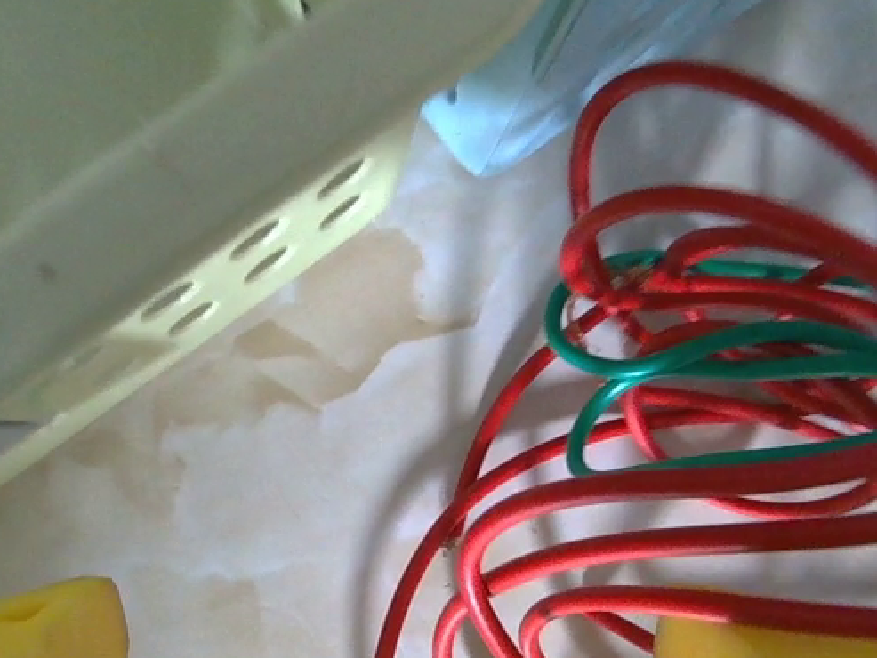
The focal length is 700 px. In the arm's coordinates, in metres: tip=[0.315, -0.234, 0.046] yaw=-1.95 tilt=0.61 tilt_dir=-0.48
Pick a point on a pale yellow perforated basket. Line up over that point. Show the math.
Pale yellow perforated basket: at (225, 139)
Where the gripper would land: (376, 579)
Offset right in the picture ≈ -0.016 m
Offset up in the picture ≈ 0.043 m
Picture right, in the arm's axes = (cos(yaw), sin(yaw)) = (cos(-1.95), sin(-1.95)) = (-0.370, -0.929)
Picture up, in the arm's axes = (-sin(yaw), cos(yaw)) = (0.929, -0.370)
Move = offset right × picture right + offset up × picture up = -0.016 × (-0.370, -0.929) + 0.043 × (0.929, -0.370) = (0.046, -0.001) m
New position = tip + move = (0.315, -0.234) + (0.046, -0.001) = (0.361, -0.235) m
Distance to move = √(0.046² + (-0.001)²) = 0.046 m
Lined up before the move (within 0.02 m)? 0.046 ≥ 0.02, so no
